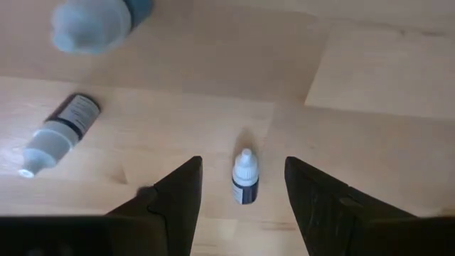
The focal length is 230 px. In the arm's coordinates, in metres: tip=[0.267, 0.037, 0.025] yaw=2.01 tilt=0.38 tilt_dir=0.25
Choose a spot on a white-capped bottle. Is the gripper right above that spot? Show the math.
White-capped bottle: at (245, 171)
Spot straight below the gripper: (249, 116)
Gap right in the picture ≈ -0.001 m
Gap up in the picture ≈ -0.030 m
Picture right, in the arm's axes = (cos(yaw), sin(yaw)) = (cos(2.01), sin(2.01)) = (-0.425, 0.905)
Picture up, in the arm's axes = (-sin(yaw), cos(yaw)) = (-0.905, -0.425)
Move = gap right * picture right + gap up * picture up = -0.001 * (-0.425, 0.905) + (-0.030) * (-0.905, -0.425) = (0.028, 0.012) m
New position = tip + move = (0.267, 0.037) + (0.028, 0.012) = (0.295, 0.049) m
Distance to move = sqrt(0.028^2 + 0.012^2) = 0.030 m
Lined up (within 0.02 m)? 0.030 >= 0.02, so no
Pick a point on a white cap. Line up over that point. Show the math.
White cap: at (90, 21)
Spot straight below the gripper: (249, 116)
Gap right in the picture ≈ -0.051 m
Gap up in the picture ≈ 0.066 m
Picture right, in the arm's axes = (cos(yaw), sin(yaw)) = (cos(2.01), sin(2.01)) = (-0.425, 0.905)
Picture up, in the arm's axes = (-sin(yaw), cos(yaw)) = (-0.905, -0.425)
Move = gap right * picture right + gap up * picture up = -0.051 * (-0.425, 0.905) + 0.066 * (-0.905, -0.425) = (-0.038, -0.074) m
New position = tip + move = (0.267, 0.037) + (-0.038, -0.074) = (0.229, -0.037) m
Distance to move = sqrt((-0.038)^2 + (-0.074)^2) = 0.083 m
Lined up to begin with (within 0.02 m)? 0.083 >= 0.02, so no
